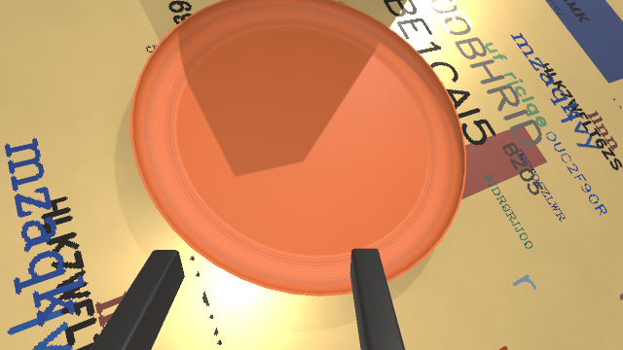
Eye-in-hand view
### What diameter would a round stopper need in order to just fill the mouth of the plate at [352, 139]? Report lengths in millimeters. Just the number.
169

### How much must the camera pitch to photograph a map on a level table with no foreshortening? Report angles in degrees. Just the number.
26

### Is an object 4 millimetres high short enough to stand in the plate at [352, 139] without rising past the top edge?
Yep.

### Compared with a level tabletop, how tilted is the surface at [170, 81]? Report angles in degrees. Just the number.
17

